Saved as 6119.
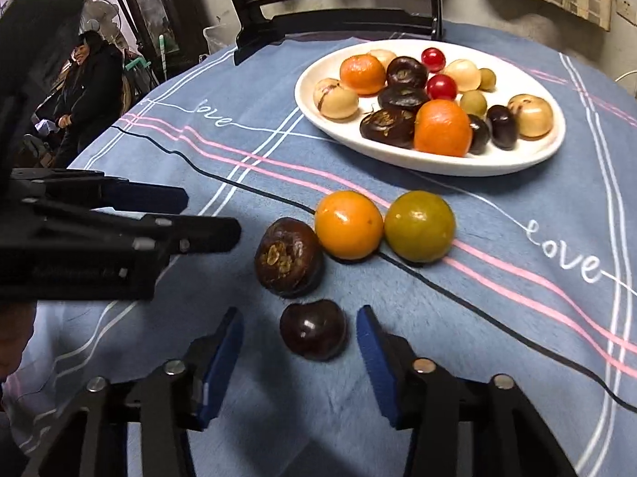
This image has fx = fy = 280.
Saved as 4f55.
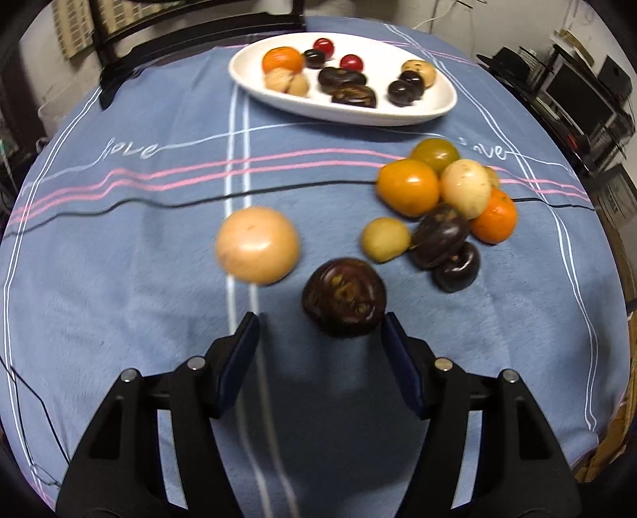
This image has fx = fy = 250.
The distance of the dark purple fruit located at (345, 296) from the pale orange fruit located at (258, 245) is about 4.8cm.
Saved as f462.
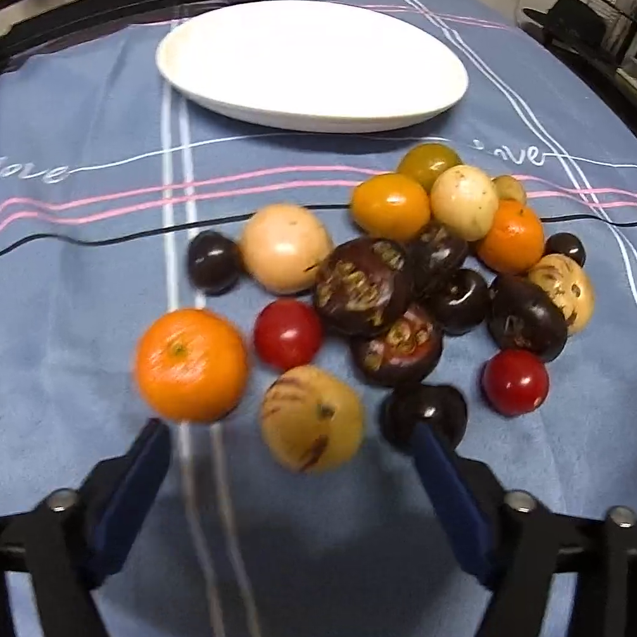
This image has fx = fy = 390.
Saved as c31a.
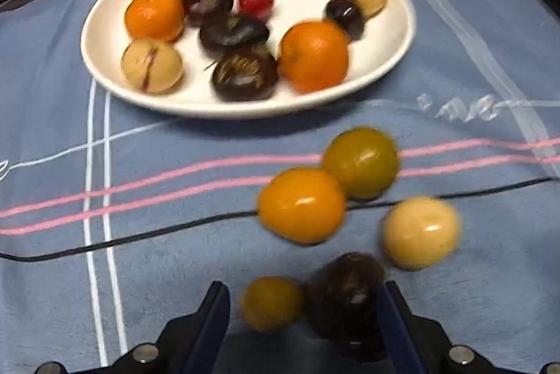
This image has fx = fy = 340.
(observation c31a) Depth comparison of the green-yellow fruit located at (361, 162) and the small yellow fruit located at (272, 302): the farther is the green-yellow fruit.
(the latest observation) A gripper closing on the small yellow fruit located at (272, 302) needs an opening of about 2.8cm.
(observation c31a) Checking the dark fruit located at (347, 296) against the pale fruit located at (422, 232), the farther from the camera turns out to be the pale fruit.
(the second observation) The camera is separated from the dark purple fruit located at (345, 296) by 11.3cm.
